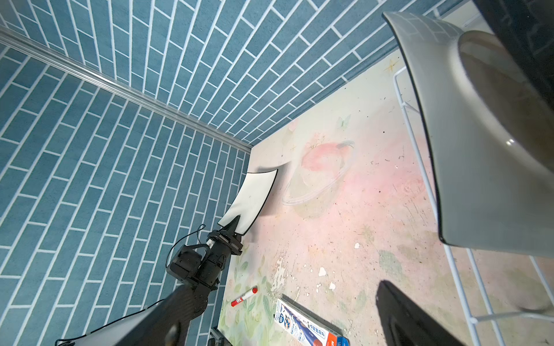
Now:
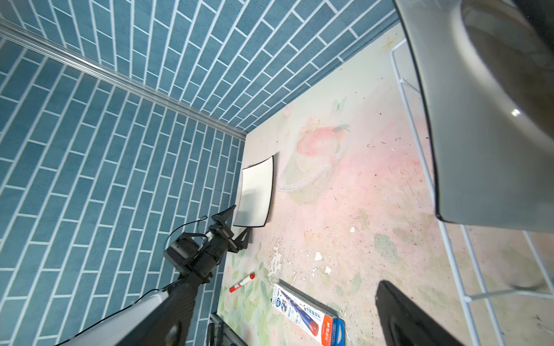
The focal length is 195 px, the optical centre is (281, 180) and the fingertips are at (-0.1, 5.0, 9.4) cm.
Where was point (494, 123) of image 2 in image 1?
[489, 148]
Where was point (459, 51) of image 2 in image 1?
[456, 82]
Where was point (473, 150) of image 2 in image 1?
[471, 176]
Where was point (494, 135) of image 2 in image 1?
[490, 162]
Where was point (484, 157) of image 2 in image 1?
[482, 183]
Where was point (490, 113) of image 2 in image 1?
[485, 141]
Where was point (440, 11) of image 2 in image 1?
[438, 44]
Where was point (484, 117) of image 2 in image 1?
[480, 144]
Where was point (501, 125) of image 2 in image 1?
[496, 151]
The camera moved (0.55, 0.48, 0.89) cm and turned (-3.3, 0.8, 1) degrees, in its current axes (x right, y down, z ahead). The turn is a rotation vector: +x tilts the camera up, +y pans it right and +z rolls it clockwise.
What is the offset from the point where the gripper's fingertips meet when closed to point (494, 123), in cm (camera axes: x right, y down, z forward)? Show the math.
In image 1: (489, 148)
Lens distortion: small, but non-square pixels can throw off triangulation
Depth by eye ~ 11.2 cm
Right of the camera = (x - centre x) * depth / focal length = (494 - 281) * 11.2 / 195 = 12.2 cm
Down from the camera = (y - centre y) * depth / focal length = (123 - 180) * 11.2 / 195 = -3.3 cm
From the fingertips = (right, down, depth) - fingertips = (12.2, -3.3, 11.2) - (-0.1, 5.0, 9.4) = (12.3, -8.3, 1.8) cm
Would closing now pinch that exact spot? no
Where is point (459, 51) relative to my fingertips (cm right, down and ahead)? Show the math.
In image 1: (456, 82)
Lens distortion: small, but non-square pixels can throw off triangulation
Depth by eye ~ 12.7 cm
Right of the camera ~ 11.6 cm
Down from the camera ~ -7.9 cm
From the fingertips = (right, down, depth) - fingertips = (11.6, -7.9, 12.7) - (-0.1, 5.0, 9.4) = (11.7, -12.9, 3.3) cm
Would closing now pinch that exact spot? no
